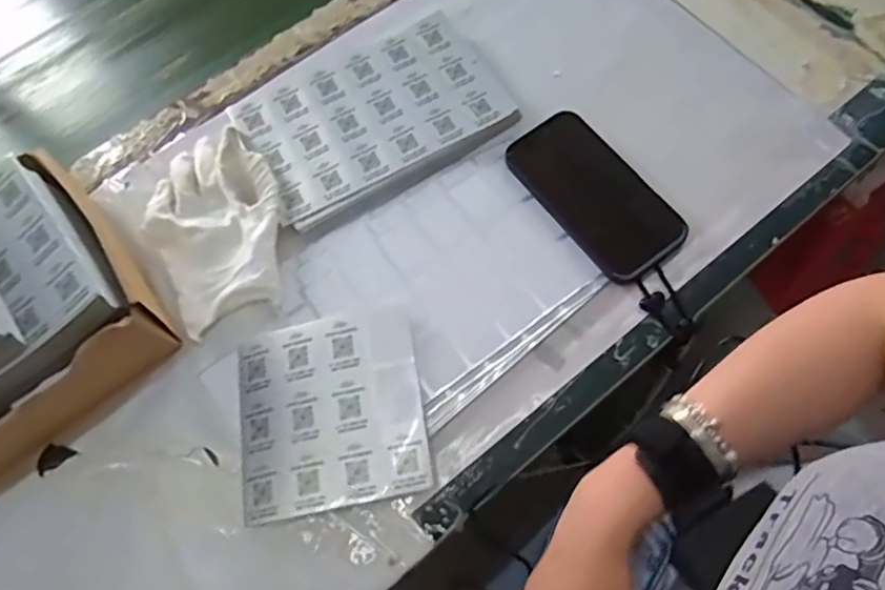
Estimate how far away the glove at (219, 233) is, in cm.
49.3
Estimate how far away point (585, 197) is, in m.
0.48
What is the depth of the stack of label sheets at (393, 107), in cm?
52.4
